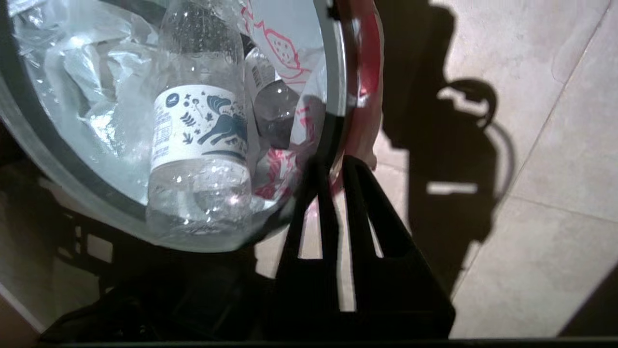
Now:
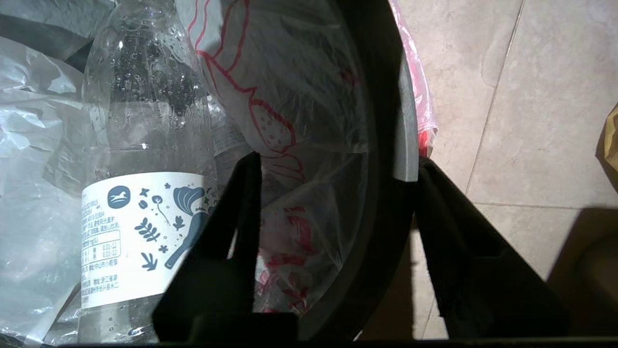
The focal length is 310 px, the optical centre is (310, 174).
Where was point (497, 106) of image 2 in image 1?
[563, 103]
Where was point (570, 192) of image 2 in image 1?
out of view
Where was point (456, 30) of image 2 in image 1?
[531, 20]
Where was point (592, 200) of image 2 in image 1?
out of view
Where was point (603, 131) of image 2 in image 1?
out of view
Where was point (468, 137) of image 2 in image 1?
[524, 131]
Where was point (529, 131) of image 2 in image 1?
[596, 135]
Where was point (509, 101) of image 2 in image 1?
[578, 100]
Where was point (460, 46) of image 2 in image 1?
[533, 37]
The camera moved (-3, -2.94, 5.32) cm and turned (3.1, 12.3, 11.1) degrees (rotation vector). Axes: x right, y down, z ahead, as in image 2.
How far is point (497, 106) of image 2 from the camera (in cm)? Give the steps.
In image 1: (563, 103)
Lens distortion: small
Corrected for the turn = (563, 103) rotated by (-3.1, -12.3, -11.1) degrees = (452, 93)
Disparity in x = 452 - 497 = -45 px
Pixels from centre = 452 - 310 = 142 px
Depth = (focal length * move right - pixels from centre * move ahead) / disparity = (310 * (-3) - 142 * 5.32) / (-45) = (-930 - 755.44) / (-45) = -1685.44 / (-45) = 37.5 cm
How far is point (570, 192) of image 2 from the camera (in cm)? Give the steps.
In image 1: out of view, so can't triangulate
Depth by eye ≈ 43.5 cm
